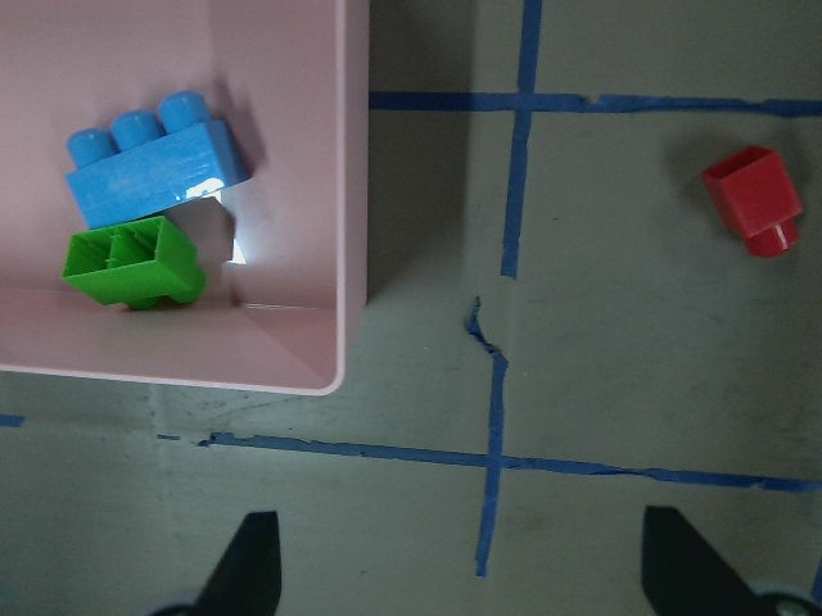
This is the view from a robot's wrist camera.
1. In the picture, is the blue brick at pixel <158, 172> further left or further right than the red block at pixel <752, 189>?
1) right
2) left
2
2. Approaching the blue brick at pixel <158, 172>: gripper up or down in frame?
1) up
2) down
1
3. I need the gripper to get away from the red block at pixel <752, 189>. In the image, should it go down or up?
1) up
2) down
2
